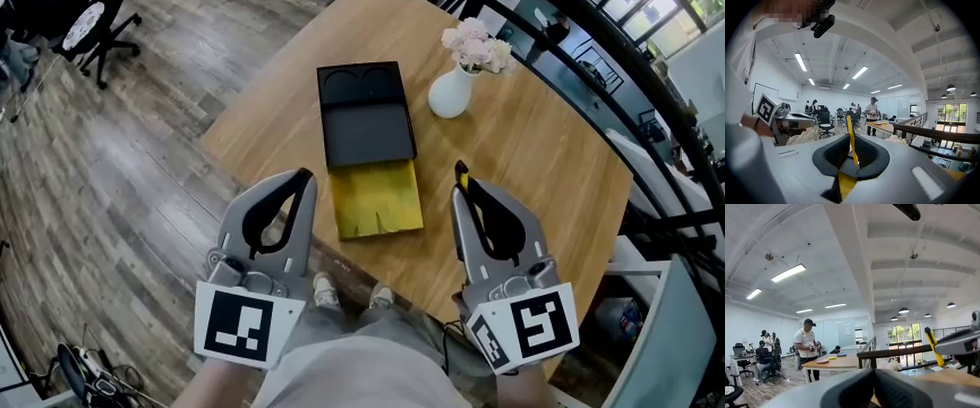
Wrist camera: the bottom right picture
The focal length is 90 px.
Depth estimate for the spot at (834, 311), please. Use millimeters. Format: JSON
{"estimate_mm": 6006}
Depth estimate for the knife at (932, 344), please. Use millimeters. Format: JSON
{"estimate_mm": 146}
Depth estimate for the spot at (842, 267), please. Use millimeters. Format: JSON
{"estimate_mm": 3560}
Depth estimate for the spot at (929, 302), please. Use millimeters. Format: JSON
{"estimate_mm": 5113}
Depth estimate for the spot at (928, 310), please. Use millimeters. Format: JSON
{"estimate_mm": 5099}
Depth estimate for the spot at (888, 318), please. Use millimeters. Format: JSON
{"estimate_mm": 5656}
